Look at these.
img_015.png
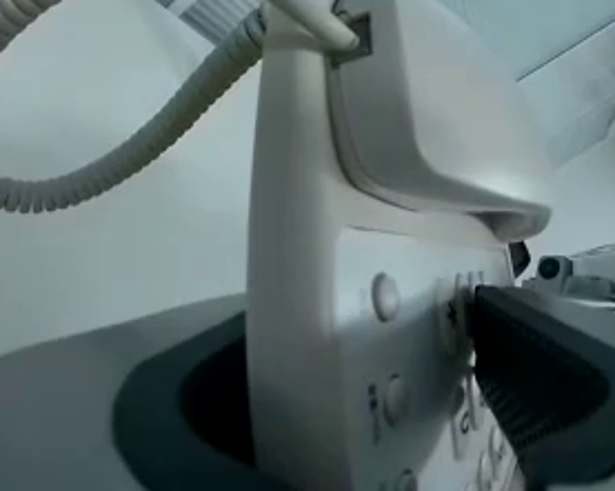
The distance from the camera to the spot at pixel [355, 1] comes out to 5.6 centimetres.
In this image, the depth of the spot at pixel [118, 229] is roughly 35.0 centimetres.
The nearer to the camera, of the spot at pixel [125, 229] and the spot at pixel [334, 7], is the spot at pixel [334, 7].
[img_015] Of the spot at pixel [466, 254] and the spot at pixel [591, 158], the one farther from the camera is the spot at pixel [591, 158].
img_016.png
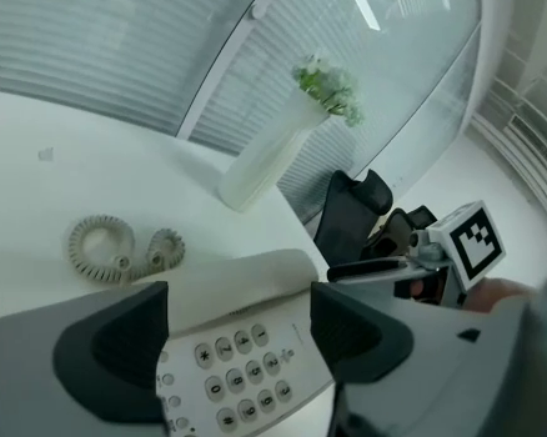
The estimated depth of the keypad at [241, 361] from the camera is 18.8 centimetres.
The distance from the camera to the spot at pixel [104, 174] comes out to 18.8 centimetres.
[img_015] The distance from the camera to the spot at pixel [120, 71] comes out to 39.4 centimetres.
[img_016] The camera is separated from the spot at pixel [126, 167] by 22.2 centimetres.
